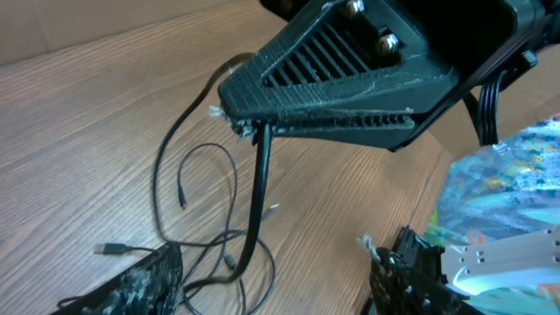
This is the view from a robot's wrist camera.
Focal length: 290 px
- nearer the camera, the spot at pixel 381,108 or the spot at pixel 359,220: spot at pixel 381,108
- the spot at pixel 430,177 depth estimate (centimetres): 83.0
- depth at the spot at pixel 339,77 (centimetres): 10.8
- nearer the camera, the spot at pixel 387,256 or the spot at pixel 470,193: spot at pixel 387,256
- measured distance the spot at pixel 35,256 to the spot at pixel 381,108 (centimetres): 47.6
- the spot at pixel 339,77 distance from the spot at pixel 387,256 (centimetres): 6.5
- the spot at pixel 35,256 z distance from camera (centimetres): 37.4
